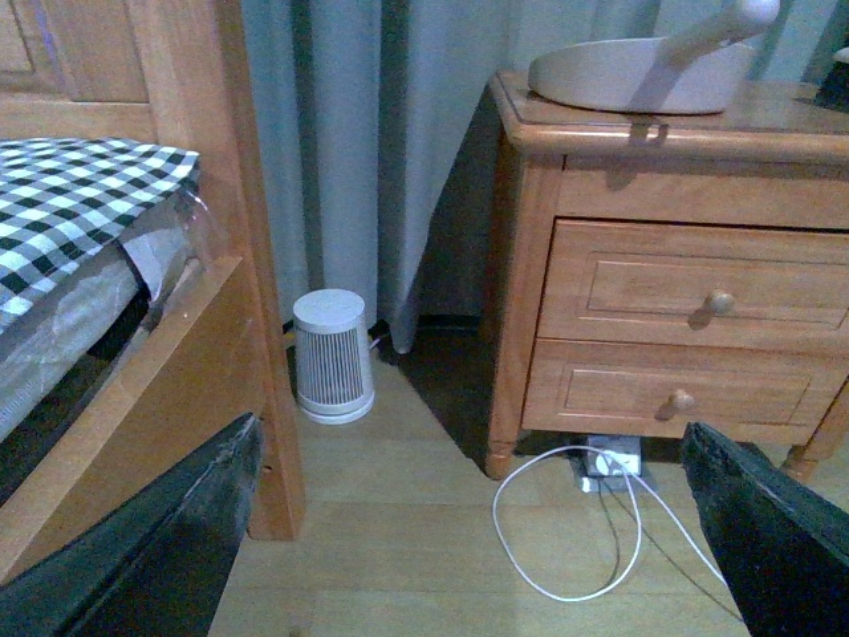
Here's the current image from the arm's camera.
Between the nightstand and the black-and-white checked pillow, the nearer to the camera turns out to be the black-and-white checked pillow.
To fit around the small white ribbed fan, the fingers should spread 11.4 centimeters.
In this image, the depth of the small white ribbed fan is roughly 81.2 centimeters.
Based on the photo, the length of the small white ribbed fan is estimated at 21.9 centimeters.
